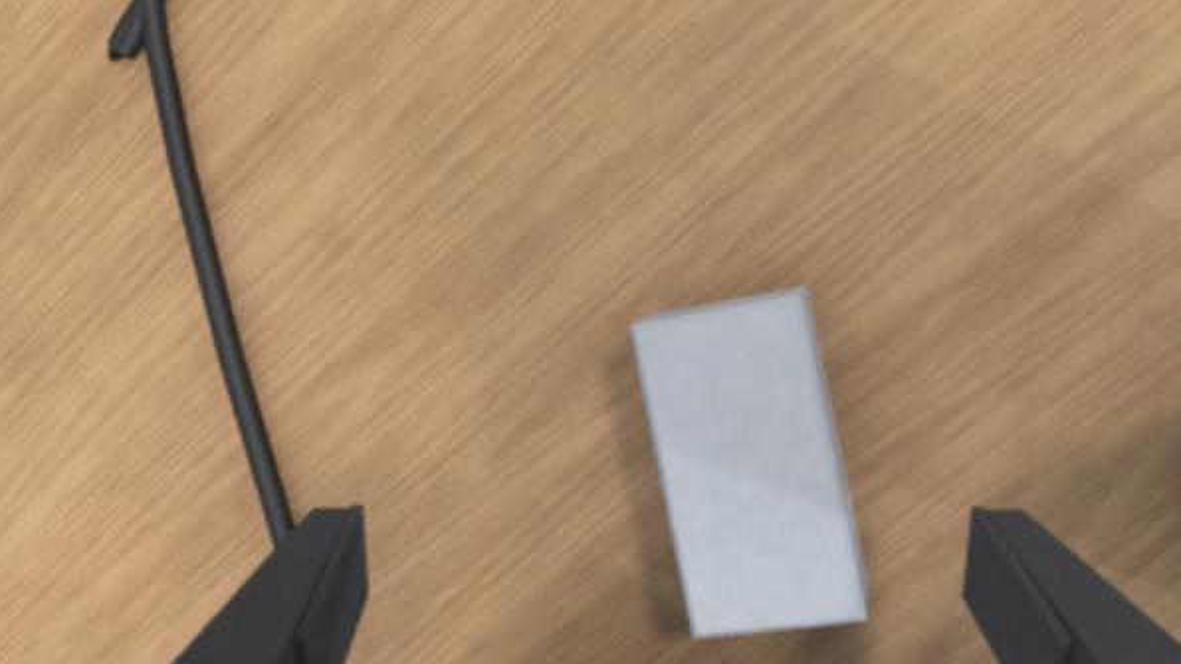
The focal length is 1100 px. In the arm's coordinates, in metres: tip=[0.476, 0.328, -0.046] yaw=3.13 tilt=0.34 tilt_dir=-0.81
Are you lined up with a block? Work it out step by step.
Block: pixel (751, 464)
Where the gripper would land: (697, 496)
Gap right in the picture ≈ 0.009 m
Gap up in the picture ≈ 0.005 m
Picture right, in the arm's axes = (cos(yaw), sin(yaw)) = (cos(3.13), sin(3.13)) = (-1.000, 0.012)
Picture up, in the arm's axes = (-sin(yaw), cos(yaw)) = (-0.012, -1.000)
Move = gap right × picture right + gap up × picture up = 0.009 × (-1.000, 0.012) + 0.005 × (-0.012, -1.000) = (-0.009, -0.005) m
Target = tip + move = (0.476, 0.328) + (-0.009, -0.005) = (0.467, 0.323) m
Length of the move = √((-0.009)² + (-0.005)²) = 0.010 m
Lined up (within 0.02 m)? 0.010 < 0.02, so yes
